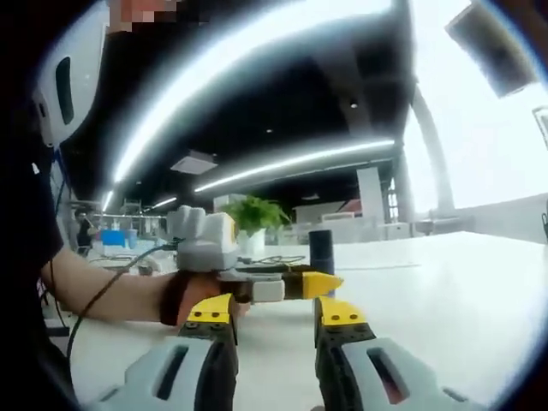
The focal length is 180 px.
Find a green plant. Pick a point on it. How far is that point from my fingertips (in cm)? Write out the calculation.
Where the fingertips would meet: pixel (297, 285), depth: about 12.8 cm
Green plant: pixel (253, 213), depth: about 91.5 cm
Forward = object depth - fingertip depth = 91.5 - 12.8 = 78.7 cm
Right of the fingertips: about -15.6 cm
Down from the fingertips: about -4.4 cm
Distance = sqrt(forward^2 + right^2 + down^2) = sqrt(78.7^2 + (-15.6)^2 + (-4.4)^2) = 80.4 cm
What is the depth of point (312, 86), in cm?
203.3
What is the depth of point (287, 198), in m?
5.264
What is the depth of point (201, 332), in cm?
6.3
